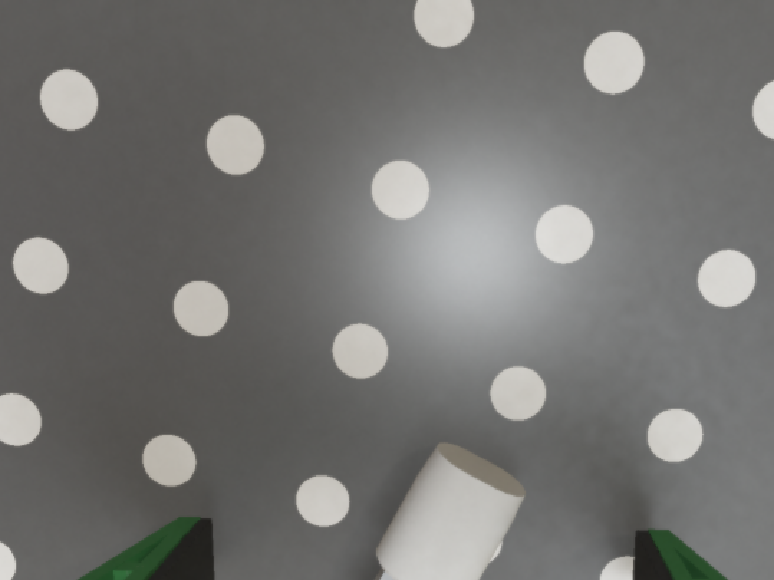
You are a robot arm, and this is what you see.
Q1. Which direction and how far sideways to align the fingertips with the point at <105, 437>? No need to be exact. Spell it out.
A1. five centimetres left

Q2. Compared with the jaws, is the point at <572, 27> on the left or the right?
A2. right

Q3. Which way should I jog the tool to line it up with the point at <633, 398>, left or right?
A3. right

